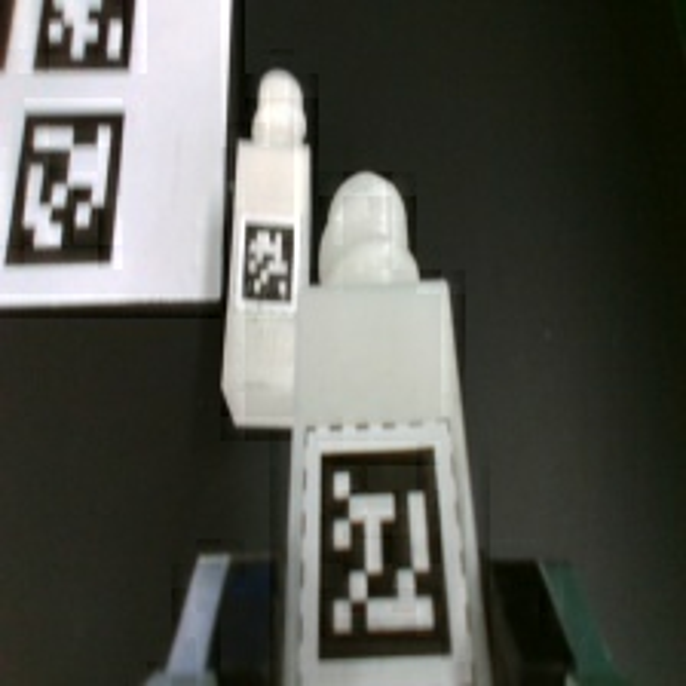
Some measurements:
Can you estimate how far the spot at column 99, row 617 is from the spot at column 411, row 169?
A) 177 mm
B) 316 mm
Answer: A)
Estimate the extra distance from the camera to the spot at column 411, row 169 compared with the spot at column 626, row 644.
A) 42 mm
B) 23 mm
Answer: A)
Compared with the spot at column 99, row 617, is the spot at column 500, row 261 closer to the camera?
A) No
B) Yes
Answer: A)
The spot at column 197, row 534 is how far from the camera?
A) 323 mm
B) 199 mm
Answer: B)
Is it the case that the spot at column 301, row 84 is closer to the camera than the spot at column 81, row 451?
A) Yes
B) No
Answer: B)
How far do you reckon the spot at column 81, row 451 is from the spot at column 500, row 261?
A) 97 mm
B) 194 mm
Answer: B)
